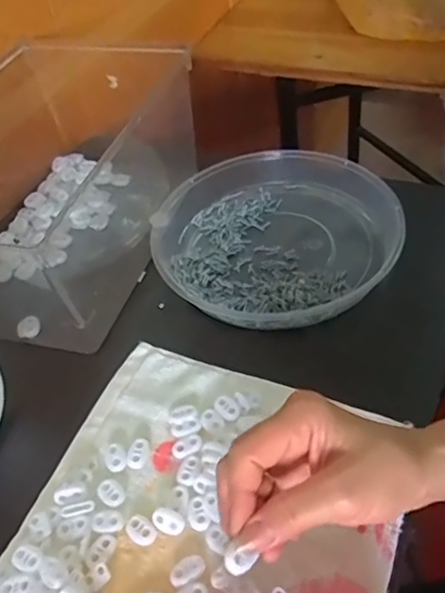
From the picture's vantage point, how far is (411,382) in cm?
85.8

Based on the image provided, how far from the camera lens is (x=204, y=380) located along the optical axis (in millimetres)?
445

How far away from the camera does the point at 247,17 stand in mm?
1043

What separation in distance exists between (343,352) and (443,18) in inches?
21.34

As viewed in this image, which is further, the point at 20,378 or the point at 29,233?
the point at 29,233

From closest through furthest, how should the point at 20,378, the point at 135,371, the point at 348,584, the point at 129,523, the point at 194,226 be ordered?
the point at 348,584 < the point at 129,523 < the point at 135,371 < the point at 20,378 < the point at 194,226

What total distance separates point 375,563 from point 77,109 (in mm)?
620

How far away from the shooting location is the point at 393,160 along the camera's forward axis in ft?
5.153

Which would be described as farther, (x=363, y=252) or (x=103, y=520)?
(x=363, y=252)

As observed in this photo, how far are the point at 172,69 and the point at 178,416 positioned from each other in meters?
0.360

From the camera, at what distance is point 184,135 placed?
617 millimetres

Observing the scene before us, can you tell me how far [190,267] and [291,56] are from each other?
523 millimetres

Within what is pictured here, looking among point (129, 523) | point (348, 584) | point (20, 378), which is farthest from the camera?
point (20, 378)

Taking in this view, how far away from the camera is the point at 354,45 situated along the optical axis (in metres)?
0.859

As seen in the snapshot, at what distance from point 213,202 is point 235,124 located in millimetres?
759

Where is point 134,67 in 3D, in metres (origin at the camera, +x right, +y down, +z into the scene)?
(-0.098, -0.261, 0.622)

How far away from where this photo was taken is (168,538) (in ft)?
1.213

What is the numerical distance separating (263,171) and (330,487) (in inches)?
15.81

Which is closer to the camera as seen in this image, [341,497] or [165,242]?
[341,497]

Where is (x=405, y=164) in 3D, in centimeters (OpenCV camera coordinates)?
(52.5, -37.9, 151.6)

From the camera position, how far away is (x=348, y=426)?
0.291 m

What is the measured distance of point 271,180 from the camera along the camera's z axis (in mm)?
603

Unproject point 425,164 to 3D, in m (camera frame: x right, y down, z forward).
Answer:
(0.774, -0.504, 2.010)
